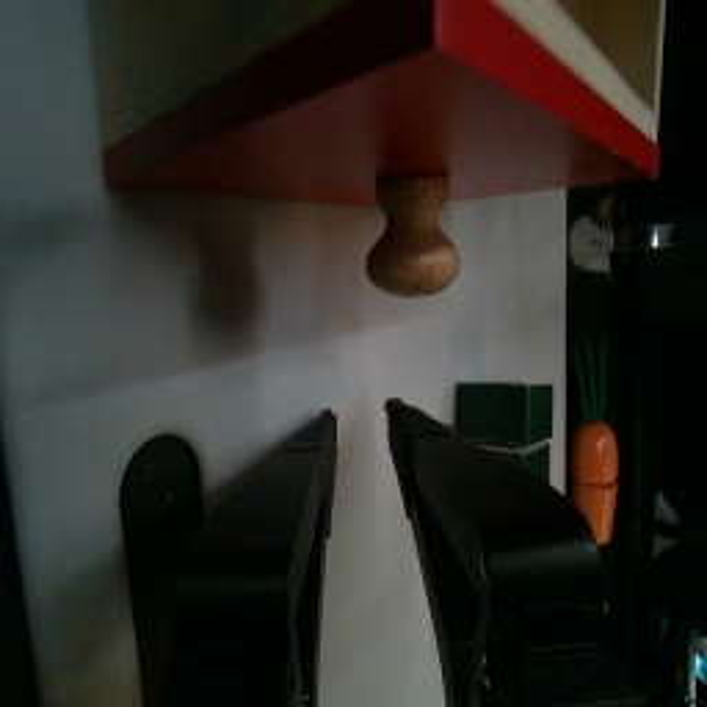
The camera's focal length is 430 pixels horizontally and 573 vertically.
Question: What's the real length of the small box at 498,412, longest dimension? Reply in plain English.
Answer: The actual length of the small box at 498,412 is close to 0.042 m.

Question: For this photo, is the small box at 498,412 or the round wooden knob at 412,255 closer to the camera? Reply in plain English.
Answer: Comparing how far the small box at 498,412 and the round wooden knob at 412,255 are from the camera, the nearer is the round wooden knob.

